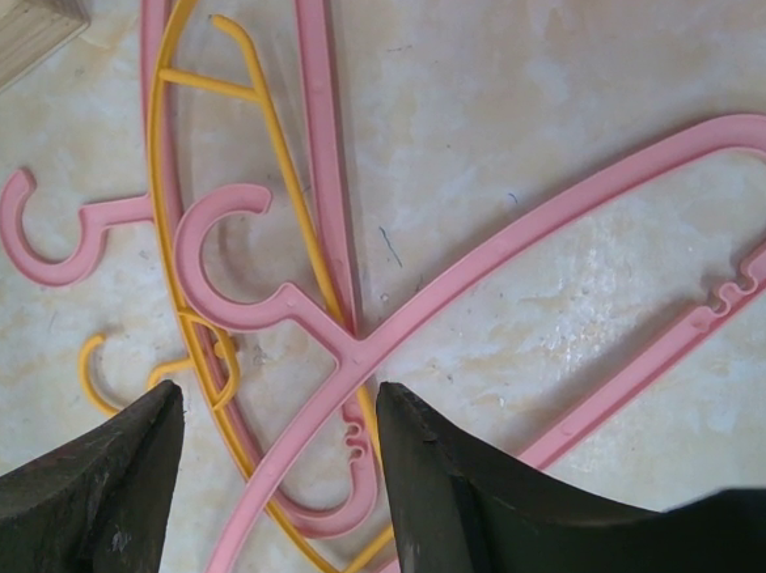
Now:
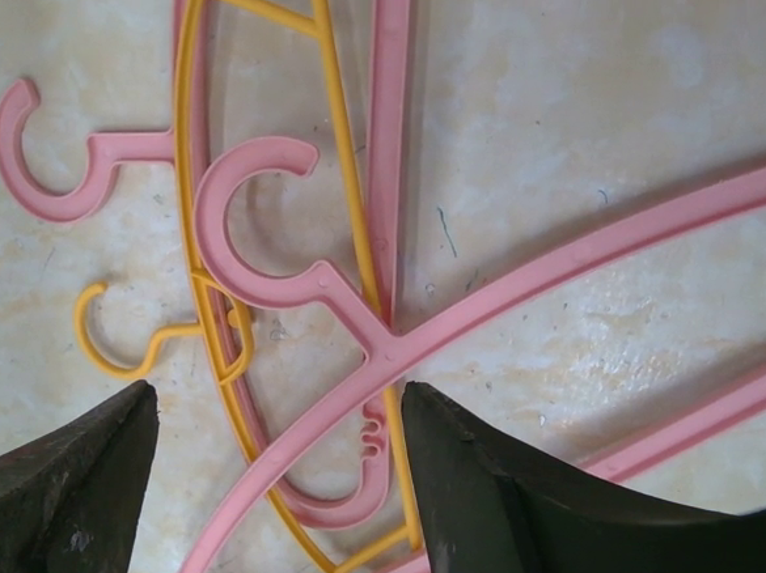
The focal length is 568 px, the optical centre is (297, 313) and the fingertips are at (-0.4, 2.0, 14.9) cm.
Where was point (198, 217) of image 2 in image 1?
[177, 261]
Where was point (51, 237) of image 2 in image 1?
[53, 301]
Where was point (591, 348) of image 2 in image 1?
[530, 330]
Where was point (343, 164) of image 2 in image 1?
[294, 200]
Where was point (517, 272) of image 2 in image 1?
[451, 270]
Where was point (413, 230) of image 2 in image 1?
[361, 250]
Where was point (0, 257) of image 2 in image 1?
[9, 325]
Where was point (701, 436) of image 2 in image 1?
[633, 392]
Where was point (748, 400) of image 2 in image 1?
[666, 354]
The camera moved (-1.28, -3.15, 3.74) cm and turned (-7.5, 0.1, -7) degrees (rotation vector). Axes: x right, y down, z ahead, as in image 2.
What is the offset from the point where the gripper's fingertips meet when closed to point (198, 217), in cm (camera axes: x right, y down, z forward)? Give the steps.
Match in image 1: (177, 261)
Lens distortion: small
With the camera's turn undone = (177, 261) rotated by (7.5, -0.1, 7) degrees = (185, 170)
Disparity in y = 170 - 217 = -47 px
Pixels from centre = 170 - 313 = -143 px
Depth = (focal length · move down - pixels from centre · move ahead) / disparity = (568 · (-3.15) - (-143) · 3.74) / (-47) = (-1789.2 - (-534.82)) / (-47) = -1254.38 / (-47) = 26.7 cm
Right of the camera = (x - centre x) · depth / focal length = (198 - 297) · 26.7 / 568 = -4.7 cm
Down from the camera = (y - centre y) · depth / focal length = (217 - 313) · 26.7 / 568 = -4.5 cm
Offset = (right, down, depth) - fingertips = (-4.7, -4.5, 26.7) - (-0.4, 2.0, 14.9) = (-4.3, -6.5, 11.8) cm
Is that point where the fingertips would close? no
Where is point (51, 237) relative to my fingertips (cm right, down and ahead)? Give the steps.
Match in image 1: (53, 301)
Lens distortion: small
With the camera's turn undone = (53, 301) rotated by (7.5, -0.1, 7) degrees = (56, 196)
Disparity in y = 196 - 237 = -41 px
Pixels from centre = 196 - 313 = -117 px
Depth = (focal length · move down - pixels from centre · move ahead) / disparity = (568 · (-3.15) - (-117) · 3.74) / (-41) = (-1789.2 - (-437.58)) / (-41) = -1351.62 / (-41) = 33.0 cm
Right of the camera ≈ -14.4 cm
Down from the camera ≈ -4.5 cm
Offset = (right, down, depth) - fingertips = (-14.4, -4.5, 33.0) - (-0.4, 2.0, 14.9) = (-14.0, -6.5, 18.1) cm
Is that point where the fingertips would close? no
